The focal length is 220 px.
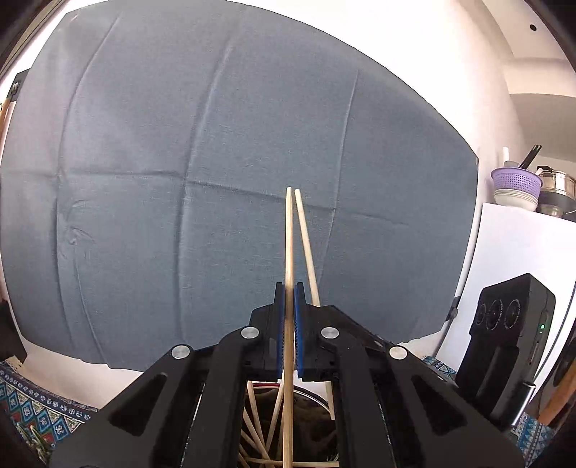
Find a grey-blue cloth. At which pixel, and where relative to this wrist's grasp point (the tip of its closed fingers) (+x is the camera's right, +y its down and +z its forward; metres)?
(233, 179), offset (-0.064, -0.101, 0.126)

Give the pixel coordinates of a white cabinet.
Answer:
(518, 252)

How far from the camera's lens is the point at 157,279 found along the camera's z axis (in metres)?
0.242

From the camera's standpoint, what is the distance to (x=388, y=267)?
0.393 metres

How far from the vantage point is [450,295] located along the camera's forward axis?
0.565m

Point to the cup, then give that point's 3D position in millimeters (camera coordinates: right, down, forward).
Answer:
[316,398], at (25, 142, 152)

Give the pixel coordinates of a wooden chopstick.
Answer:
[288,234]

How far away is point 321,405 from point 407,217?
1.203ft

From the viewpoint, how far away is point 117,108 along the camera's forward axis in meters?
0.180

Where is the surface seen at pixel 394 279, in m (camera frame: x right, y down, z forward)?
(0.218, 0.091, 0.408)

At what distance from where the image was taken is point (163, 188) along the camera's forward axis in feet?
0.742

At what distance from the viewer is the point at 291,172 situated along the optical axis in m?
0.283

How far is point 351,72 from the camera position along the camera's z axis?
0.285 meters

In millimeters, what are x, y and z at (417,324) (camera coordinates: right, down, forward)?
(365, 253, 505)

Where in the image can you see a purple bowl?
(514,182)

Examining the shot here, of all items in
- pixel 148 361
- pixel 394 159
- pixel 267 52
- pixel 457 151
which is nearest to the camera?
pixel 267 52

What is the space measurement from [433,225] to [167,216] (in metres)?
0.525

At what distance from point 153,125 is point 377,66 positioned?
387 millimetres

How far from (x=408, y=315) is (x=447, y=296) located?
0.754 feet

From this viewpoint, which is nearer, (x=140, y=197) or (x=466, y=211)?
(x=140, y=197)

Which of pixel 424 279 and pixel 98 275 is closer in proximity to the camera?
pixel 98 275

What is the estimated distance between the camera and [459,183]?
1.531 ft
